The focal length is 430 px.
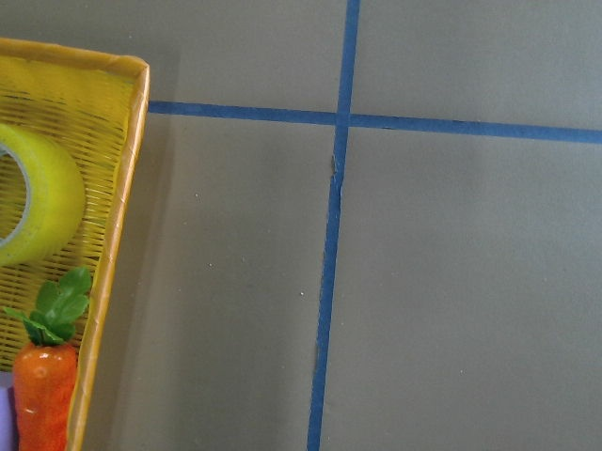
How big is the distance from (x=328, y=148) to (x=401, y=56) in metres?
0.093

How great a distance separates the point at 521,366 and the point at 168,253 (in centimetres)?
29.3

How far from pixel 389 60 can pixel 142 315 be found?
287mm

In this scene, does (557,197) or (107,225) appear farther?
(557,197)

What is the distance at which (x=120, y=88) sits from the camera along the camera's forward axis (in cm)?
31.1

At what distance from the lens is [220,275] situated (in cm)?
35.3

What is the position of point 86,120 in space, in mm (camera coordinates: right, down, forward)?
(-176, -84, 354)

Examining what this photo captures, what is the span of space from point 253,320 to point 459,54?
10.52 inches

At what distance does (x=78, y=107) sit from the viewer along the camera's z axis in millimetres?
348

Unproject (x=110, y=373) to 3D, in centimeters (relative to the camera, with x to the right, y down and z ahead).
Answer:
(-15.8, 12.3, 35.8)

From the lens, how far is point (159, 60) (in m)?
0.359

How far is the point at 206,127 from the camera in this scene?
35.5 centimetres

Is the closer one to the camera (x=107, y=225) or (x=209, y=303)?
(x=107, y=225)

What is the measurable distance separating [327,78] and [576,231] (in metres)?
0.227

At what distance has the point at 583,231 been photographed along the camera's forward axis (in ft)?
1.095

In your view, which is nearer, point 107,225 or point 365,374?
point 107,225

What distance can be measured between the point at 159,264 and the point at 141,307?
0.127ft

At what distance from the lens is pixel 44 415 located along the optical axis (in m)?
0.323

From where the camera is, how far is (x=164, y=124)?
358 millimetres

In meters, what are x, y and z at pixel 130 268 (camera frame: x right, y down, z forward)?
(-0.142, 0.036, 0.358)

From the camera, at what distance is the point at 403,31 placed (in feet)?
1.132
